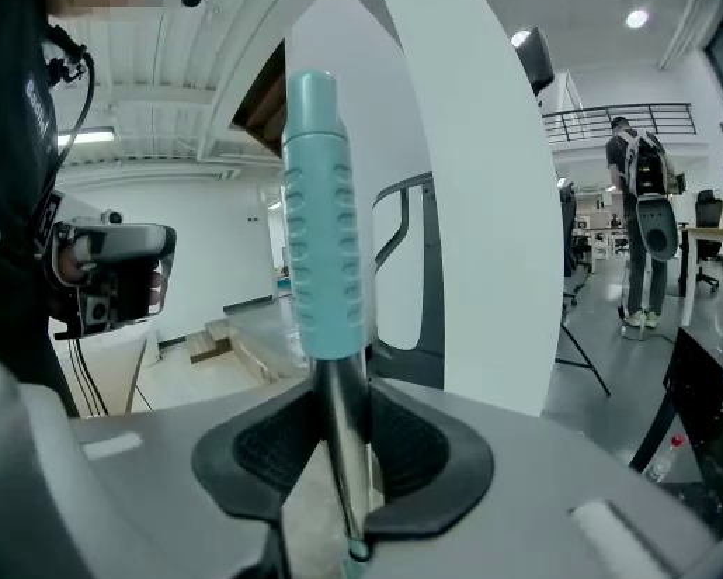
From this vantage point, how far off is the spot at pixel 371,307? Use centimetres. 136.4
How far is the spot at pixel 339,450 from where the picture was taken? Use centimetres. 9.1
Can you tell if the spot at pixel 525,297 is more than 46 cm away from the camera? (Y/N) N
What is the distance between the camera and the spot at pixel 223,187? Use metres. 2.854
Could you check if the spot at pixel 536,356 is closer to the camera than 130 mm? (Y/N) N
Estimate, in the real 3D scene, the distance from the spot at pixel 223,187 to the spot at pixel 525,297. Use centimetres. 397.0
